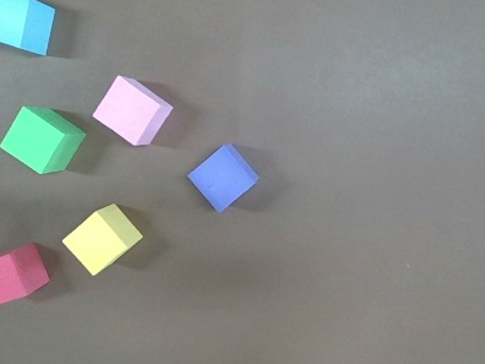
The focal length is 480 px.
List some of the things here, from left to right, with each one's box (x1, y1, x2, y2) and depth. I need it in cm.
1. green cube: [0, 107, 86, 174], 57.0 cm
2. yellow cube: [62, 203, 142, 276], 58.9 cm
3. pink cube: [93, 76, 173, 146], 56.7 cm
4. blue cube: [189, 143, 258, 213], 57.8 cm

